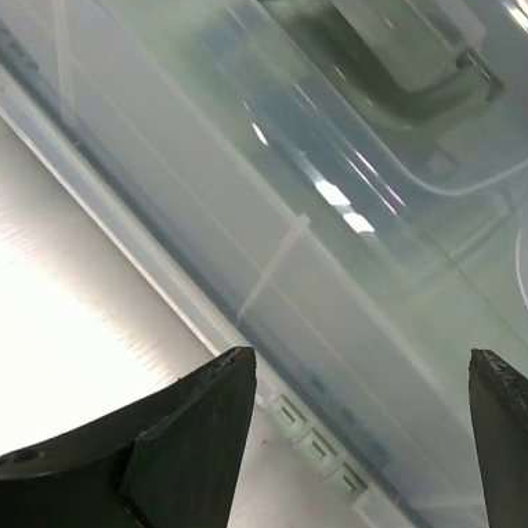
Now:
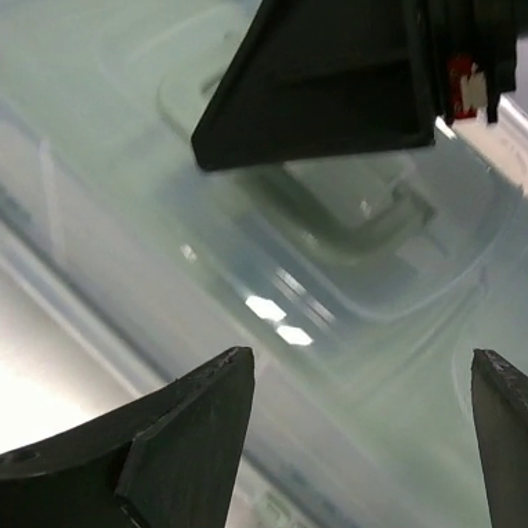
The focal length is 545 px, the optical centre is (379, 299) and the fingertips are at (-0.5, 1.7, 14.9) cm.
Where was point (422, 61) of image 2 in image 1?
out of view
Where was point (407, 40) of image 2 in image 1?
out of view
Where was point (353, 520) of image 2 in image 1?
[375, 432]
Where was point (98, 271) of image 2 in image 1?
[112, 131]
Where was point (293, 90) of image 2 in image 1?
out of view
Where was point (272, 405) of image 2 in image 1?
[298, 296]
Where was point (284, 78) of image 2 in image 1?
out of view
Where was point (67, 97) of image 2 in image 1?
out of view
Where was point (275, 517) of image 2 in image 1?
[289, 422]
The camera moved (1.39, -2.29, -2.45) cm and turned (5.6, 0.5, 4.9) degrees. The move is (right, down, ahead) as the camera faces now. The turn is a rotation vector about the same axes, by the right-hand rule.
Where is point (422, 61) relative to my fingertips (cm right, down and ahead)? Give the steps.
Same point in image 1: out of view, so can't triangulate
Depth ≈ 13.4 cm
Right of the camera = (x − centre x) × depth / focal length = (422 − 379) × 13.4 / 545 = 1.1 cm
Down from the camera = (y − centre y) × depth / focal length = (61 − 299) × 13.4 / 545 = -5.9 cm
Offset = (right, down, depth) − fingertips = (1.1, -5.9, 13.4) − (-0.5, 1.7, 14.9) = (1.6, -7.6, -1.5) cm
Would the fingertips close on that exact spot? no
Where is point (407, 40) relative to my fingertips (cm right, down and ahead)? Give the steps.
Same point in image 1: out of view, so can't triangulate
Depth ≈ 13.2 cm
Right of the camera = (x − centre x) × depth / focal length = (407 − 379) × 13.2 / 545 = 0.7 cm
Down from the camera = (y − centre y) × depth / focal length = (40 − 299) × 13.2 / 545 = -6.3 cm
Offset = (right, down, depth) − fingertips = (0.7, -6.3, 13.2) − (-0.5, 1.7, 14.9) = (1.2, -8.0, -1.7) cm
Would the fingertips close on that exact spot? no
